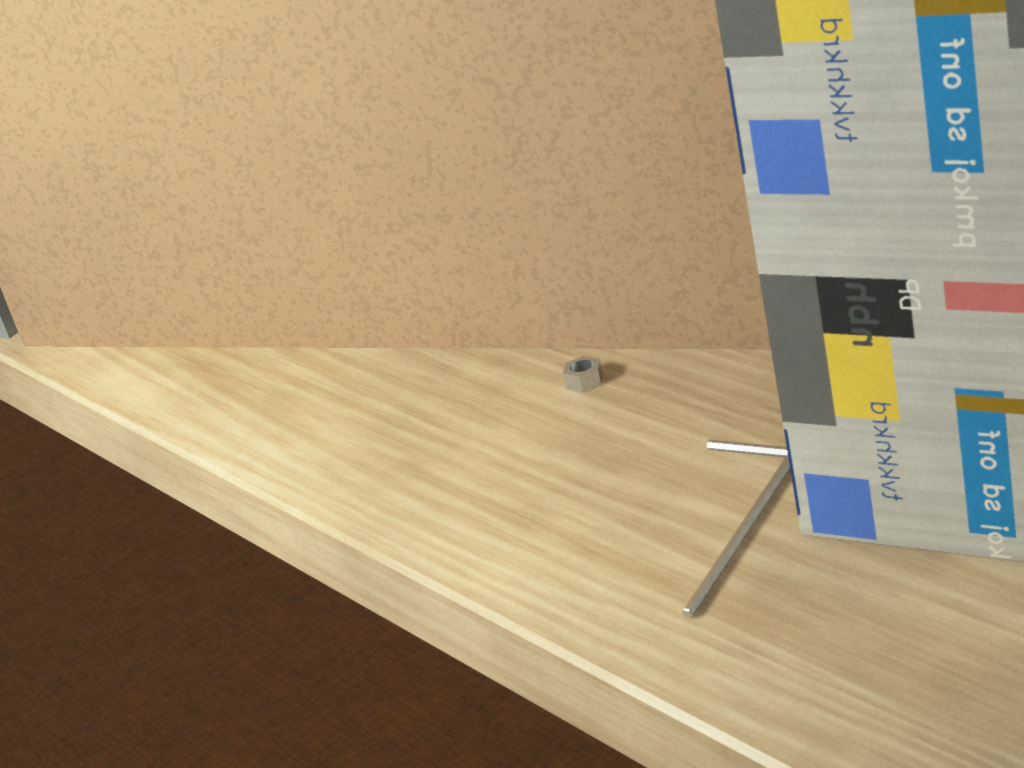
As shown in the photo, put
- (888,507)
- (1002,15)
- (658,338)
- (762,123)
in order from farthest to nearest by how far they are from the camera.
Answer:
(658,338) → (888,507) → (762,123) → (1002,15)

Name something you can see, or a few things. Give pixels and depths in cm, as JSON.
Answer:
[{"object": "nut", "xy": [583, 374], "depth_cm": 59.9}]

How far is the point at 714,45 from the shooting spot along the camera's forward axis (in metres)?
0.548

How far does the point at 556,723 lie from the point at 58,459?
1119 mm

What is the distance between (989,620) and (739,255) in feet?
0.593

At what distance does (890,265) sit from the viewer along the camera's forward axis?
0.436 meters

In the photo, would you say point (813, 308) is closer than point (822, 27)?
No

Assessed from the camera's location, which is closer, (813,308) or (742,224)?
(813,308)

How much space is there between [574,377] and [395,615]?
11.1 centimetres

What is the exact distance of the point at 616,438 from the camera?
1.868 ft

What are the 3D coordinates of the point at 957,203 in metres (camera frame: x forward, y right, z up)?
(0.418, 0.110, 0.045)

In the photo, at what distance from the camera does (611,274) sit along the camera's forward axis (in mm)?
609

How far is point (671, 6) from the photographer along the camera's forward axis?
54.7 centimetres

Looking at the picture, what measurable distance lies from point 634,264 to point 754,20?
191mm

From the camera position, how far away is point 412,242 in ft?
2.086

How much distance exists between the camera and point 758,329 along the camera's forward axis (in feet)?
1.961

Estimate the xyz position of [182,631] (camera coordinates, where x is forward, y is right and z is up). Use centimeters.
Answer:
(212.6, -41.4, -31.1)

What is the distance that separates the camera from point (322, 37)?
604mm
